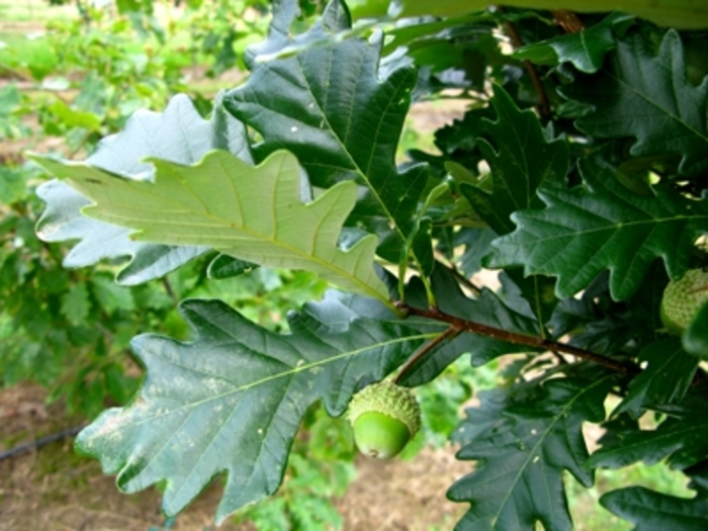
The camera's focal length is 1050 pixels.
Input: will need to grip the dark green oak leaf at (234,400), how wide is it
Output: About 6.7 cm across.
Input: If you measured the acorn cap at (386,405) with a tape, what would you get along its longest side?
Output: I'd guess 2.4 cm.
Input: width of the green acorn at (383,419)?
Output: That'd be about 2.5 cm.
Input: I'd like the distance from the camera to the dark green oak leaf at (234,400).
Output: 34.2 cm, roughly.
